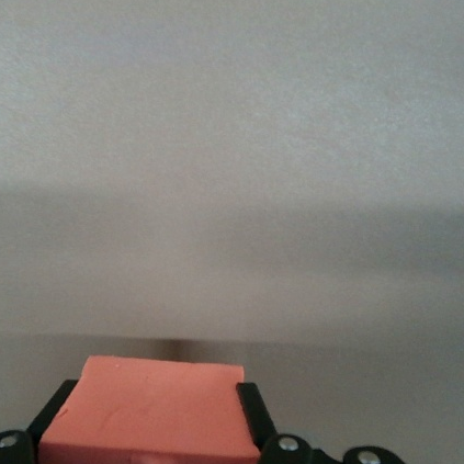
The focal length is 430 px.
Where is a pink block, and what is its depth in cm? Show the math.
Pixel: (147, 436)
Edge pixels: (44, 434), (248, 434)
Size in pixels = 248 - 44 = 204 px
Physical size ≈ 5.8 cm
Depth = focal length · physical size / size in pixels = 430 · 5.8 / 204 = 12.2 cm
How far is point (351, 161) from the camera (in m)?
0.188
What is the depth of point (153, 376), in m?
0.150
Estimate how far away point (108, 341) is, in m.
0.204
